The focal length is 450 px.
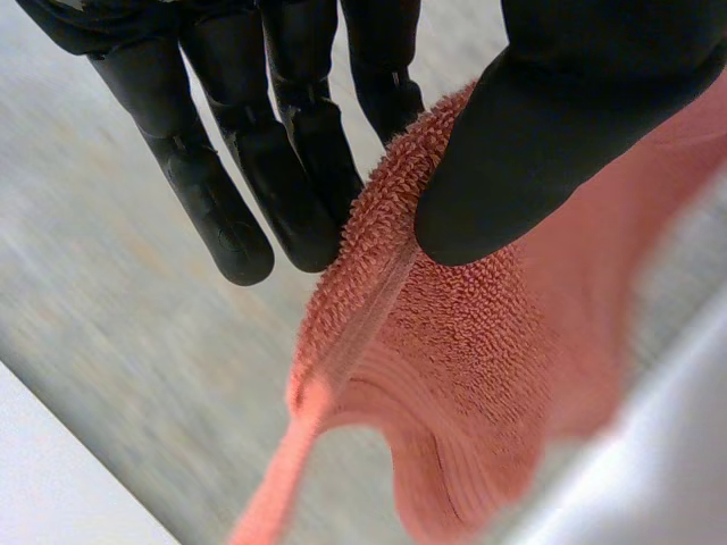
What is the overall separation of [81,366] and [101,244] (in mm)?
158

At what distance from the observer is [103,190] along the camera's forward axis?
0.582 meters

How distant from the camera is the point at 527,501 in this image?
0.553 metres

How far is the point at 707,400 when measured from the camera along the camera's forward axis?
0.456 meters

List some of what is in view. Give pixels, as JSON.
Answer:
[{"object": "towel", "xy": [454, 376]}]

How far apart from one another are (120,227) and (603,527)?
2.147ft

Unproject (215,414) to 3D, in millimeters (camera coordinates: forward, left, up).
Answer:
(561, 189, -175)

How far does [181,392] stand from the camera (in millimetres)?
563

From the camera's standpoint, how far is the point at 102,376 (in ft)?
1.849

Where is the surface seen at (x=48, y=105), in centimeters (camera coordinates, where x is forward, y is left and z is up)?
(58.9, 42.2, 22.9)

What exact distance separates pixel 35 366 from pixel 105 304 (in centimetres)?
11.5

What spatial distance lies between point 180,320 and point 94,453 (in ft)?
0.638

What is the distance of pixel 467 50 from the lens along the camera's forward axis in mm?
604

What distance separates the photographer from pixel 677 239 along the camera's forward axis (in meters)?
0.585

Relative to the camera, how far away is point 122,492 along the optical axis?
0.527 m
